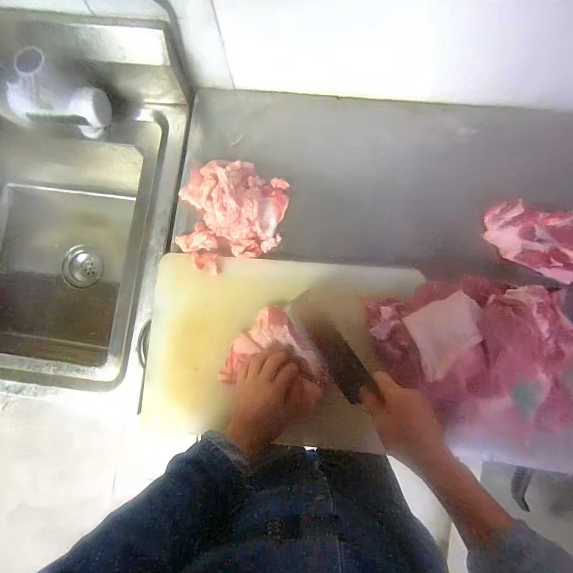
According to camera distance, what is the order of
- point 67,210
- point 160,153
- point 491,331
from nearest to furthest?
1. point 491,331
2. point 160,153
3. point 67,210

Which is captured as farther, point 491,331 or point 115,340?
point 115,340

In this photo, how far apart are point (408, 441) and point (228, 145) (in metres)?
0.54

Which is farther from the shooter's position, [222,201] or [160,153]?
[160,153]

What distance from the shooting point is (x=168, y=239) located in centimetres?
57.9

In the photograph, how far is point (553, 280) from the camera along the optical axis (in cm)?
53.6

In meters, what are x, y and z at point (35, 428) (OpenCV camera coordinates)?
(-1.054, 0.596, 1.304)

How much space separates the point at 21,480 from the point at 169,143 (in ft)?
5.10

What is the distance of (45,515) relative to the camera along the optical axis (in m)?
1.29

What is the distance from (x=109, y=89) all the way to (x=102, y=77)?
0.02 metres

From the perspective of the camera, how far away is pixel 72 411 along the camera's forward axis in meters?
1.35

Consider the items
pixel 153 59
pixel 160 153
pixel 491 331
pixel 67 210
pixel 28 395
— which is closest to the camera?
pixel 491 331

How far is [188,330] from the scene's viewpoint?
52.3cm

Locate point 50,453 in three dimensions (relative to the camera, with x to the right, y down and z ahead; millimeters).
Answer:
(-1007, 715, 1323)

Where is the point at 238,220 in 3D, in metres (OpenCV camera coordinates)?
(-0.077, -0.104, 0.524)

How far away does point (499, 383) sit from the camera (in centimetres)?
44.1

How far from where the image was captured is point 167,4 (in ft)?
1.55

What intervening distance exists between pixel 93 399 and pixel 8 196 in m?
0.92

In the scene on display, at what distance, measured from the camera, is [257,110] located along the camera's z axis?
1.959 ft

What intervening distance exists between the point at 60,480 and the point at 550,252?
1.82m

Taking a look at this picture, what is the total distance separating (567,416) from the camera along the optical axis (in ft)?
1.60

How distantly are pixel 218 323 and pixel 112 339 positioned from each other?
19.4 cm

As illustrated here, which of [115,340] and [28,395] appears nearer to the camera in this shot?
[115,340]
